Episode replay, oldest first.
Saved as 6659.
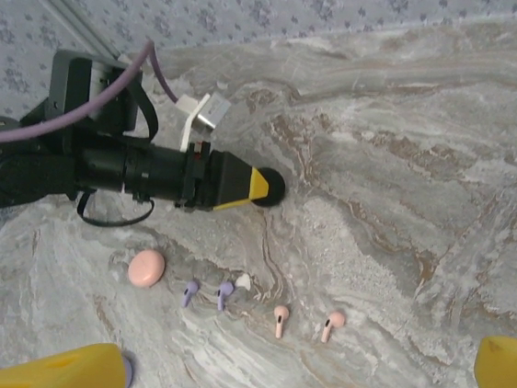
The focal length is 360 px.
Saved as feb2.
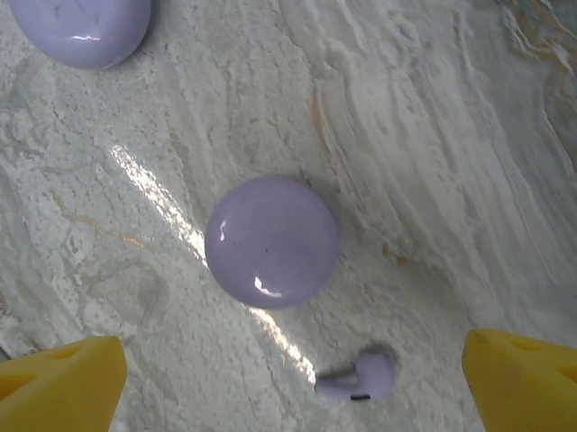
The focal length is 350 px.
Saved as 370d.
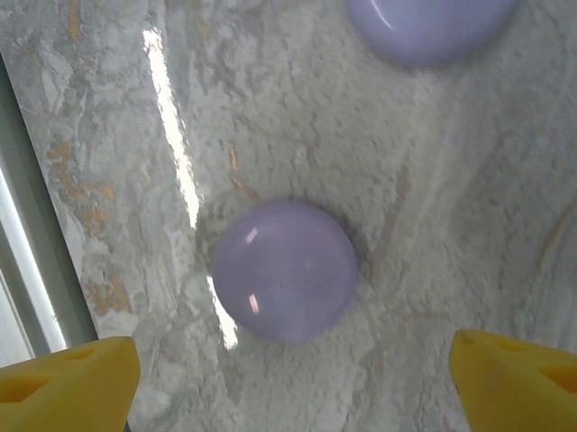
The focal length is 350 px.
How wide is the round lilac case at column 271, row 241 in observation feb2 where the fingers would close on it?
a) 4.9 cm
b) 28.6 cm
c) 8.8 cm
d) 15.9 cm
a)
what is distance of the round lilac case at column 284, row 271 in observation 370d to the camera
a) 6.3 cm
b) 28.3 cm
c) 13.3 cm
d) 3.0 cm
c)
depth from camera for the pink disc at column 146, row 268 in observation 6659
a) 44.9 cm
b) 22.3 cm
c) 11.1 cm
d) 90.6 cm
a)
